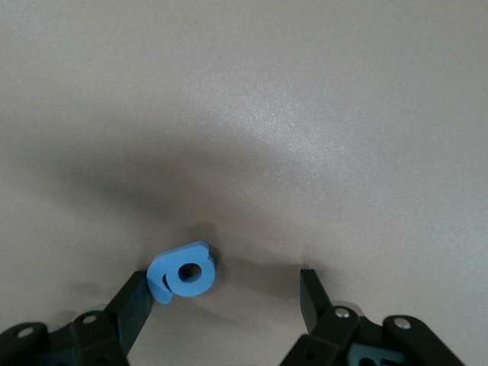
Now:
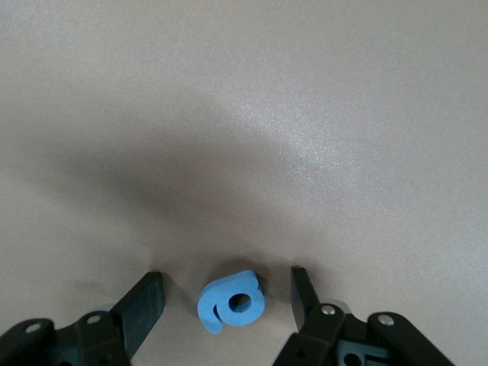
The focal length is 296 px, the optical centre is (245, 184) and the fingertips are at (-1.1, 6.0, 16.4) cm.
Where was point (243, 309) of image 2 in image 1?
[193, 279]
